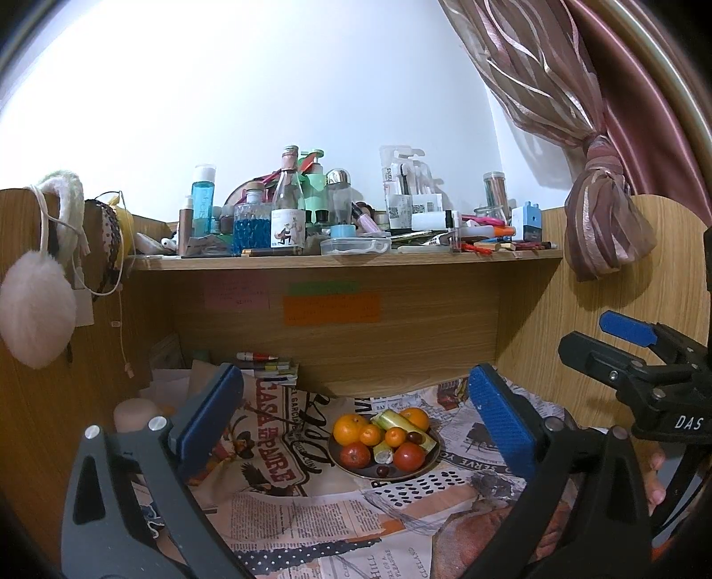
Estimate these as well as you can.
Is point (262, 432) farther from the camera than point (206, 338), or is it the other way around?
point (206, 338)
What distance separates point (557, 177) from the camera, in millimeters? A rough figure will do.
438 mm
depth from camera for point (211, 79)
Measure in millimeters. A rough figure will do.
474 mm
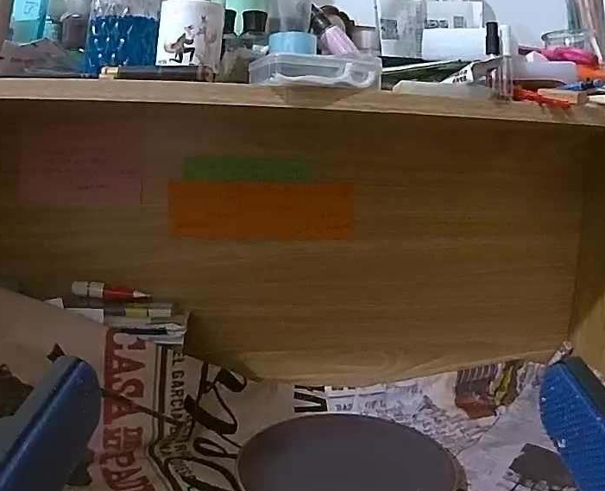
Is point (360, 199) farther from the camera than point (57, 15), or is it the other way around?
point (360, 199)
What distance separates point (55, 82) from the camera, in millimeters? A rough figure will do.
328 mm
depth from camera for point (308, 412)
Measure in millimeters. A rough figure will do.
597 mm
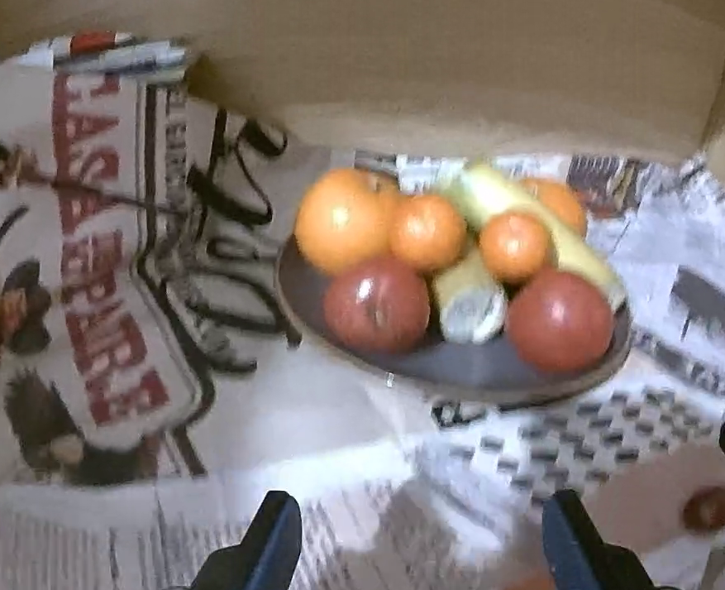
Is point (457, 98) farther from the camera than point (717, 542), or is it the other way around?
point (457, 98)
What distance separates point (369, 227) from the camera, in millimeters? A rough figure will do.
250 mm
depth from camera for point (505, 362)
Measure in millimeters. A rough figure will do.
231 mm
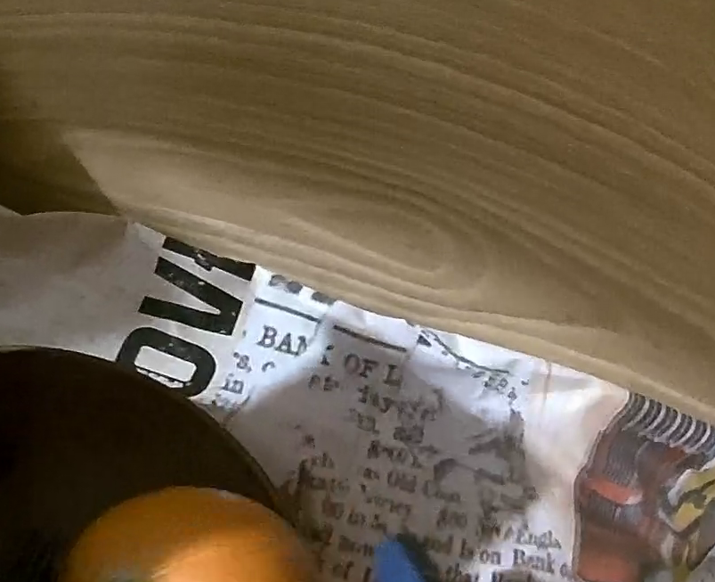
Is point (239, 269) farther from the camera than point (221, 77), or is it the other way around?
point (239, 269)
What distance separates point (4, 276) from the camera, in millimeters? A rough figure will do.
203 mm
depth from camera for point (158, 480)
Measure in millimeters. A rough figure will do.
145 mm
